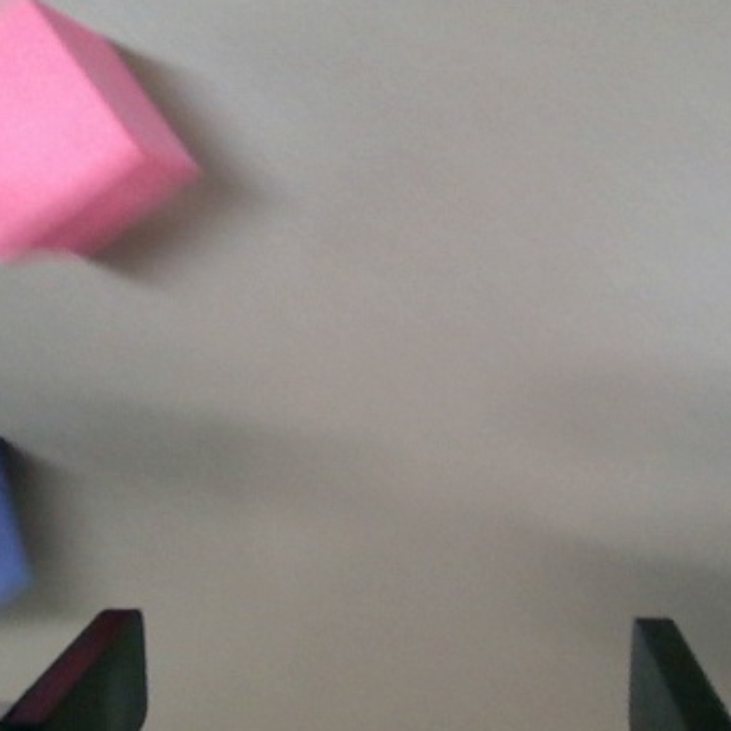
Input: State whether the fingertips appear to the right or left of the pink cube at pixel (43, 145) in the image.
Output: Right.
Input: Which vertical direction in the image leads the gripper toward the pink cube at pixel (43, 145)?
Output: Up.
